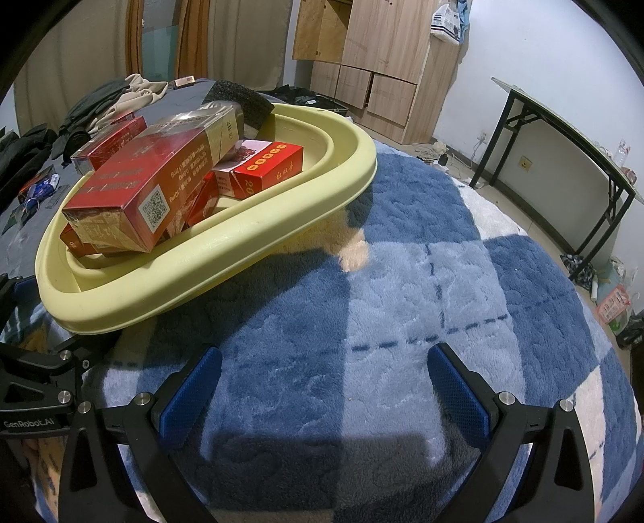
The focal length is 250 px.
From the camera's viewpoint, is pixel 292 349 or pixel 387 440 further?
pixel 292 349

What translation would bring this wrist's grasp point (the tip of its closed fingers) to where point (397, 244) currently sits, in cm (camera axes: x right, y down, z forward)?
(3.7, -5.4, 0.1)

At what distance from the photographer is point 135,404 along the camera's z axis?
0.177 ft

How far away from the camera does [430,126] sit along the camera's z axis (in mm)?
1472

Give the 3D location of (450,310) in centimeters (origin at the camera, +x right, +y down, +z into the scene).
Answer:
(6.0, 1.6, 10.8)

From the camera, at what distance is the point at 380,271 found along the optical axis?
119 mm

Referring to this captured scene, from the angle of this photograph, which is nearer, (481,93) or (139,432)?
(139,432)

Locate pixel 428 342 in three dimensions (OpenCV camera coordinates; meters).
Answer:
(0.045, 0.029, 0.099)

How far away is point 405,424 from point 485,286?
87mm

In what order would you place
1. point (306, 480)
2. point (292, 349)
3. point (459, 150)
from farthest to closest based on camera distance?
point (459, 150) > point (292, 349) > point (306, 480)

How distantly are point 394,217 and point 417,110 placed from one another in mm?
1643

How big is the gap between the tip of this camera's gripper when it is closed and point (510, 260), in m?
0.13

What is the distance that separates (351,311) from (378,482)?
72mm

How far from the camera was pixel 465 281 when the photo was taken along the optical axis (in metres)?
0.12

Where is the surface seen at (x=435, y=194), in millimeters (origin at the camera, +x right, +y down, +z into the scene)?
(81, -61, 164)

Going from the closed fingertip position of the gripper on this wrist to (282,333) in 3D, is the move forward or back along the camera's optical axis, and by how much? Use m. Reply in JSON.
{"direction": "back", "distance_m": 0.030}

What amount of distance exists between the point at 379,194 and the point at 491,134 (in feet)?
5.87

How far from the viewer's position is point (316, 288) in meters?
0.11

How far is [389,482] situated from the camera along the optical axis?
0.06 metres

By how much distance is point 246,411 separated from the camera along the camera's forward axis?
7.9 centimetres

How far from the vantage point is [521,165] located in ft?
3.73

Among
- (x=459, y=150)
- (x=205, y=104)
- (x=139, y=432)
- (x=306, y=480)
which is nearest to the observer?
(x=139, y=432)

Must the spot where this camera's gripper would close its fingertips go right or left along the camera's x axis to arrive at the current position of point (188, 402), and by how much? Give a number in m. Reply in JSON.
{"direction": "left", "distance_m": 0.046}

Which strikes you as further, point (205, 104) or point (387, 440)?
point (205, 104)

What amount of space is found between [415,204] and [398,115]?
5.256 feet

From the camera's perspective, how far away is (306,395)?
3.39 inches

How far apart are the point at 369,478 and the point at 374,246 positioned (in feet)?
0.35
